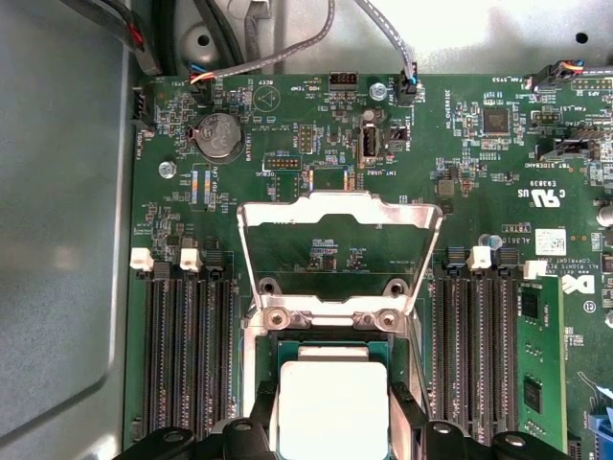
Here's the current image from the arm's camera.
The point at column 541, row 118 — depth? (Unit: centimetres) 16.6 cm.
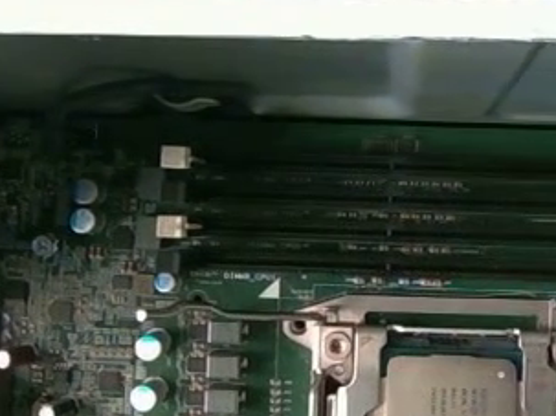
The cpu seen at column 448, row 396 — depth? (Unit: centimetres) 21.3 cm.
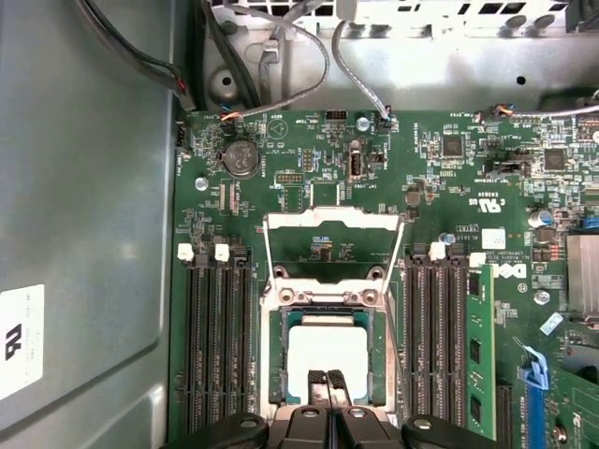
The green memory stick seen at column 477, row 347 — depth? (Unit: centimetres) 18.8 cm.
